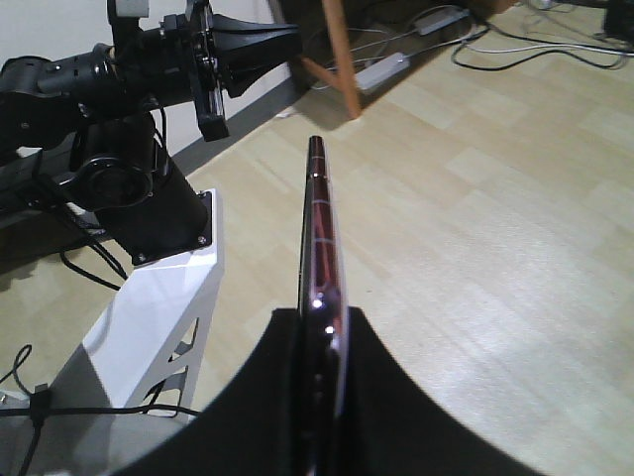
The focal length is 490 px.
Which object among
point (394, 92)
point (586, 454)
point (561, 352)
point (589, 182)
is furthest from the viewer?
point (394, 92)

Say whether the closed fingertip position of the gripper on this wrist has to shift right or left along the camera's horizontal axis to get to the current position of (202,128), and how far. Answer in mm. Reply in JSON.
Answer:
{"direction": "left", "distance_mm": 89}

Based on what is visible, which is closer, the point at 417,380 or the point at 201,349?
the point at 201,349

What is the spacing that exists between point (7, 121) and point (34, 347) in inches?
51.87

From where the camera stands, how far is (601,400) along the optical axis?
41.44 inches

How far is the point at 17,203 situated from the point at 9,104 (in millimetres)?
94

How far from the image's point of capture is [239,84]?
415 mm

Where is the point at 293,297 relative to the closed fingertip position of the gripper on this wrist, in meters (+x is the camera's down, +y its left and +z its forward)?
(0.178, 0.071, 1.248)

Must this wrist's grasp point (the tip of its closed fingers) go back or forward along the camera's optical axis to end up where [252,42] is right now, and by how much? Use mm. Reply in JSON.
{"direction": "forward", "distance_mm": 273}

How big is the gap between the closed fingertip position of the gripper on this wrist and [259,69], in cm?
33.6

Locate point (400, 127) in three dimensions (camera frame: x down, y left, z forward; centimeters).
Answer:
(-33.3, -28.2, 169.3)

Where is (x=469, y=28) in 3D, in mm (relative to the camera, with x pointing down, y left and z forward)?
(-771, -590, 1943)

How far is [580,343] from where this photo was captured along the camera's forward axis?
1.133 meters

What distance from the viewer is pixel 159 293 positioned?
52.8 centimetres

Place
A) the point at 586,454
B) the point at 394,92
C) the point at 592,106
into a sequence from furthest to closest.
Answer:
the point at 394,92 > the point at 592,106 > the point at 586,454

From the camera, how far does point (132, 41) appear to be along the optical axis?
37.6cm

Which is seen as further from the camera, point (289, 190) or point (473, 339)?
point (289, 190)

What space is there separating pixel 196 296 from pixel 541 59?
1654 mm

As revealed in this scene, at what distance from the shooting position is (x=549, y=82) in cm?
166.6

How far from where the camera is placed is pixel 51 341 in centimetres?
146.4

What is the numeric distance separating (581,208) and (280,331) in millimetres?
1441

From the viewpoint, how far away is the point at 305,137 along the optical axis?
69.84 inches

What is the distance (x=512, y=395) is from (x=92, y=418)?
2.803 ft

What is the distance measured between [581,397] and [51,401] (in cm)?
102.9

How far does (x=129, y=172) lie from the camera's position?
394mm

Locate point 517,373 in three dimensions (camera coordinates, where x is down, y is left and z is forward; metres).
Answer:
(0.318, -0.422, 1.051)

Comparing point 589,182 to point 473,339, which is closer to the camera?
point 473,339
